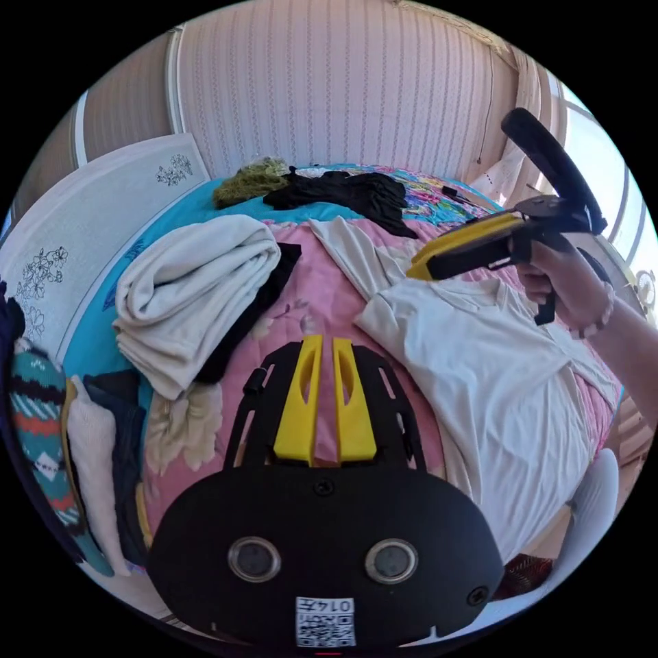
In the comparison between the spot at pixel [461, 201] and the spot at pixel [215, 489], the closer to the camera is the spot at pixel [215, 489].
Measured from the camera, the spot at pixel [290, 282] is 37.0 cm away.
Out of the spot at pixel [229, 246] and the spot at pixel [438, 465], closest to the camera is the spot at pixel [438, 465].
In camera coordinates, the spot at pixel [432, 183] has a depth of 102.0 cm.
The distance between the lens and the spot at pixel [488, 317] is 34.6 cm.
